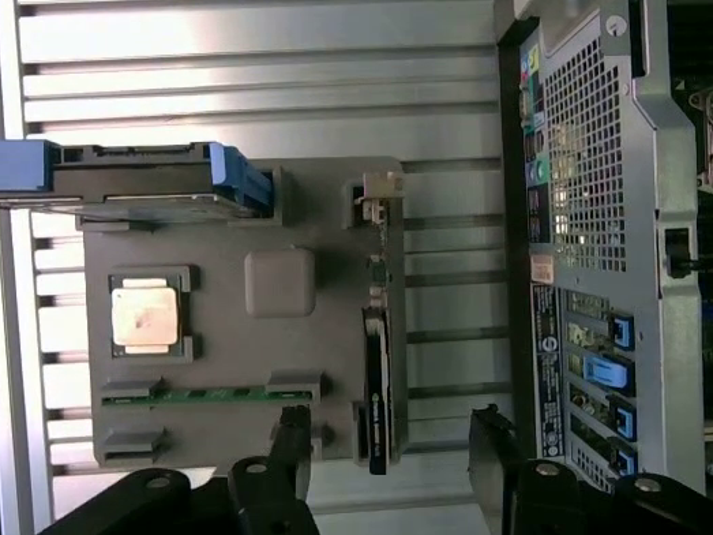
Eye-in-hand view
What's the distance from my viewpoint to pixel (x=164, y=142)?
14.7 inches
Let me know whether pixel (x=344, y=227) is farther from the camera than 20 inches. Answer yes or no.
No
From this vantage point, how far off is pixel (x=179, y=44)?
14.6 inches
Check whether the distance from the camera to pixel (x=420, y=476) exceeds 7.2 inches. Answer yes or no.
Yes
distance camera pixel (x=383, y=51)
14.6 inches
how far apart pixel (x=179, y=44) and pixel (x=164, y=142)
2.7 inches
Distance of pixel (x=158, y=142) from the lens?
14.7 inches
